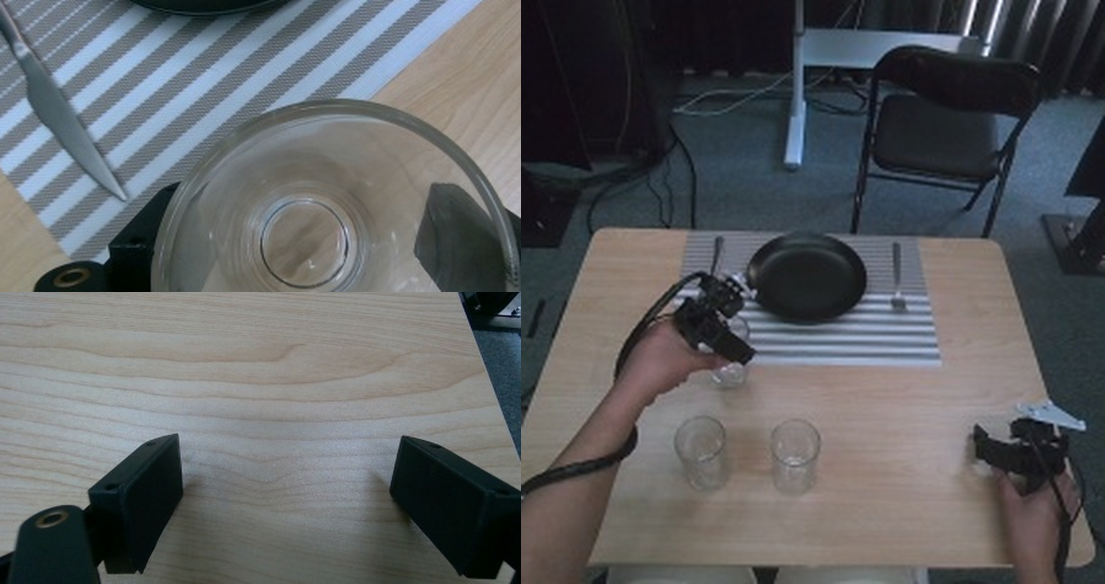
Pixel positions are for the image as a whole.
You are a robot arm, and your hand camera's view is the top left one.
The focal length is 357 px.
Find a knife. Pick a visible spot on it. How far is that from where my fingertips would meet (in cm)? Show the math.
Where the fingertips would meet: at (313, 215), depth ≈ 11.4 cm
Knife: at (59, 110), depth ≈ 22.4 cm
Forward = object depth − fingertip depth = 22.4 − 11.4 = 11.0 cm
Right of the fingertips ≈ -15.2 cm
Down from the fingertips ≈ -5.9 cm
Total distance = √(forward² + right² + down²) = √(11.0² + (-15.2)² + (-5.9)²) = 19.7 cm
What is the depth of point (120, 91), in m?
0.23
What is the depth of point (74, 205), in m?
0.22
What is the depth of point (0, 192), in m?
0.22
